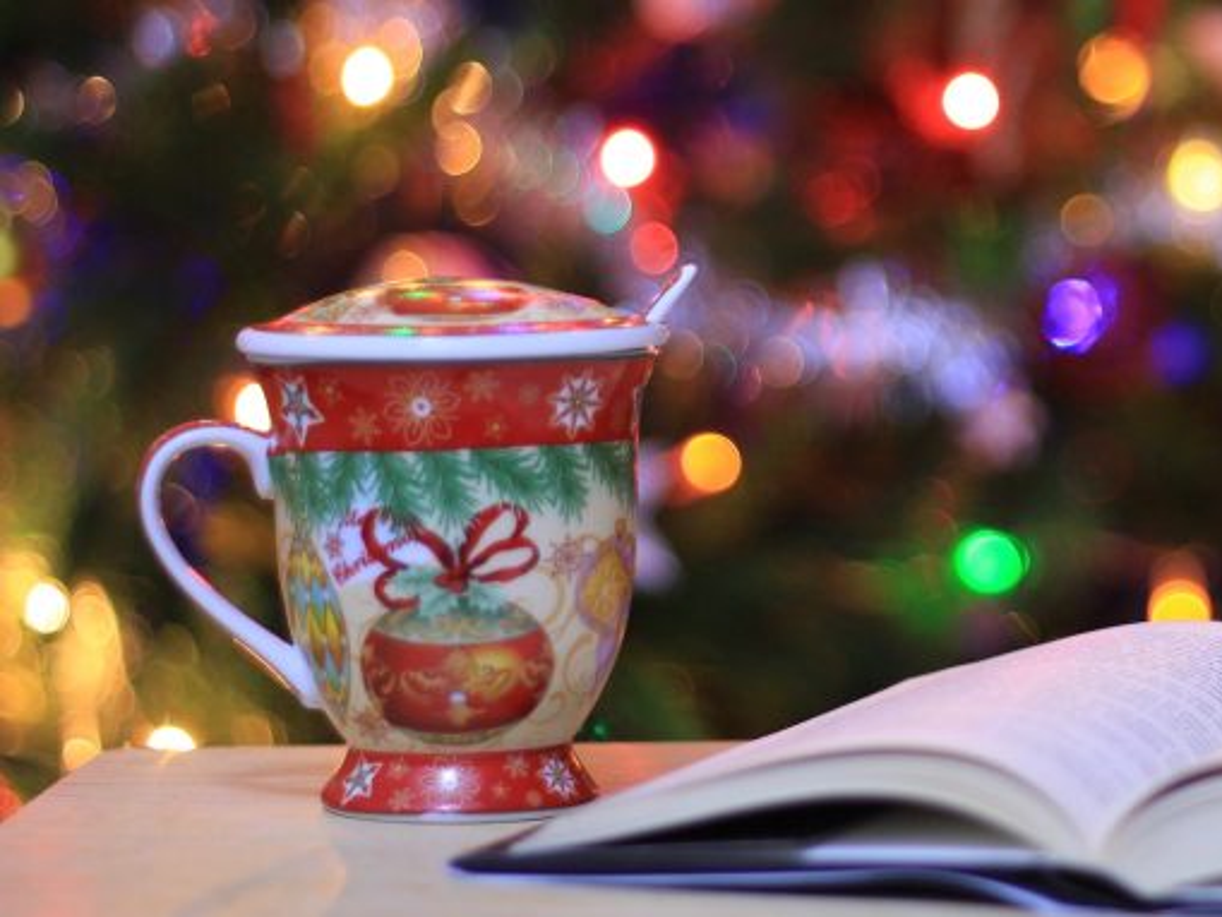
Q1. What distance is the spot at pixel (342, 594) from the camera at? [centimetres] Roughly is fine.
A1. 100 cm

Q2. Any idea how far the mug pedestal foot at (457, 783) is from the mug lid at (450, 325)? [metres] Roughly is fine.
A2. 0.11 m

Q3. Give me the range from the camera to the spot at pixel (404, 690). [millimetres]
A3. 1005 mm

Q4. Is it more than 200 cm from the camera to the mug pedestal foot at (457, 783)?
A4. no

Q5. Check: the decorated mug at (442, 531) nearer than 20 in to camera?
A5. no

